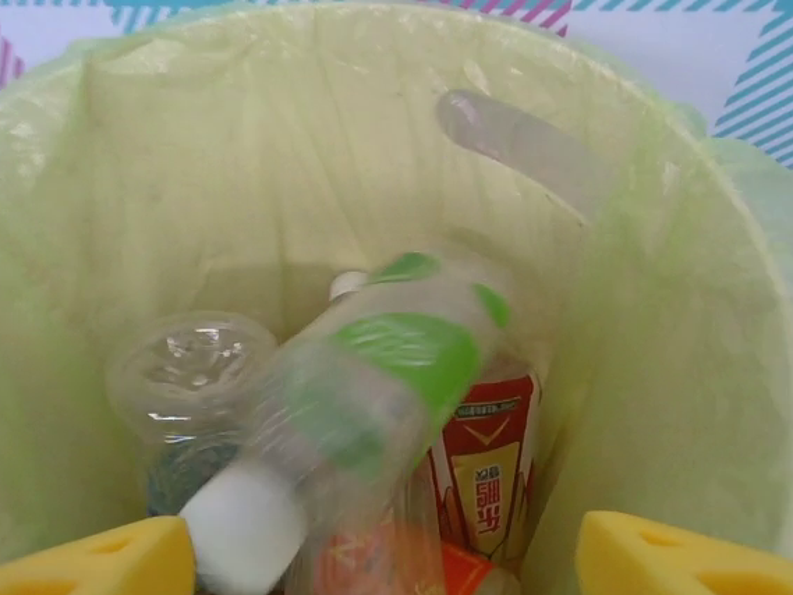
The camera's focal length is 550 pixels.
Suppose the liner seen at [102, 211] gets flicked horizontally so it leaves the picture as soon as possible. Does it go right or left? Left
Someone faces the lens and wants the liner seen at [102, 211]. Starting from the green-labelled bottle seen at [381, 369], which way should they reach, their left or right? Right
